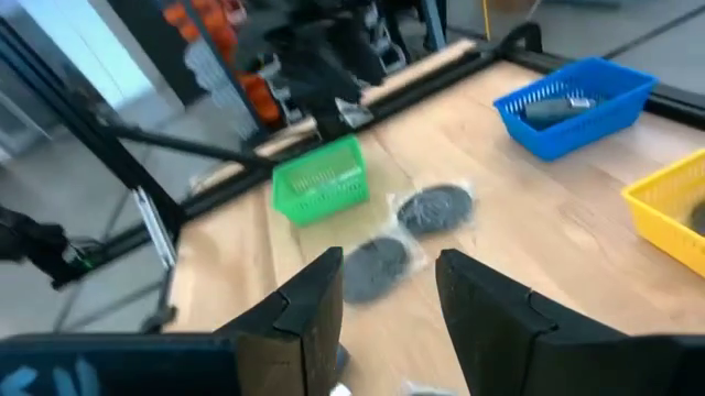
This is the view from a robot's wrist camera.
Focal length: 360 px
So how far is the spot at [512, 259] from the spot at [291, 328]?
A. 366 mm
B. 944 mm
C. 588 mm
A

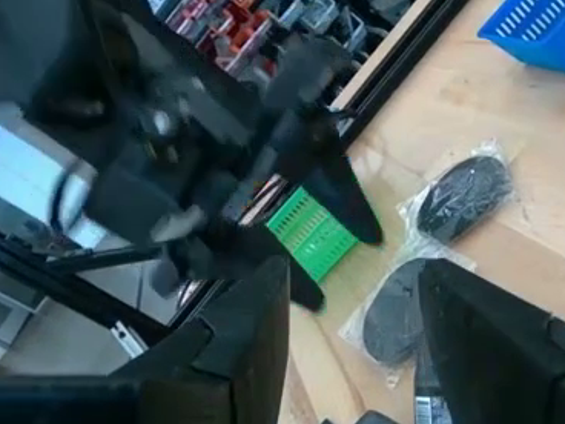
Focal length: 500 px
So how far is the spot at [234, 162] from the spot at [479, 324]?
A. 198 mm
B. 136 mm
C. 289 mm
A

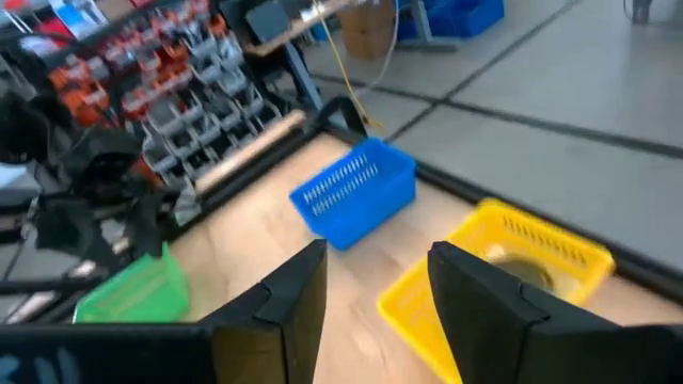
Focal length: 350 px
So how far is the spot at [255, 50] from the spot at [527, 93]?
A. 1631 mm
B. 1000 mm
A

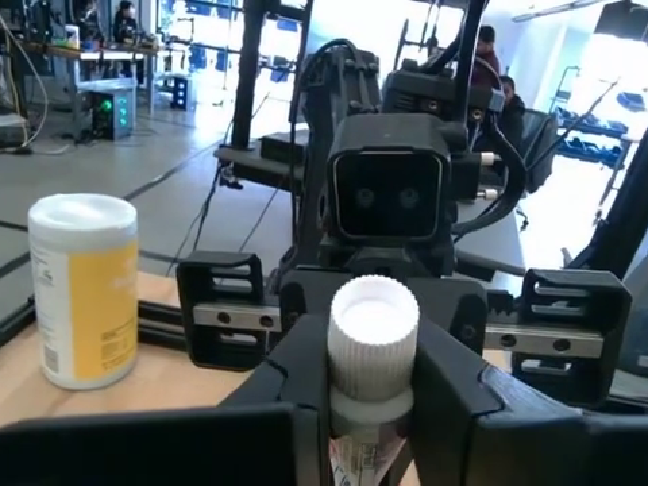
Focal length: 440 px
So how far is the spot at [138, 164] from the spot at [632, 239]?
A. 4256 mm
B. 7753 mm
A

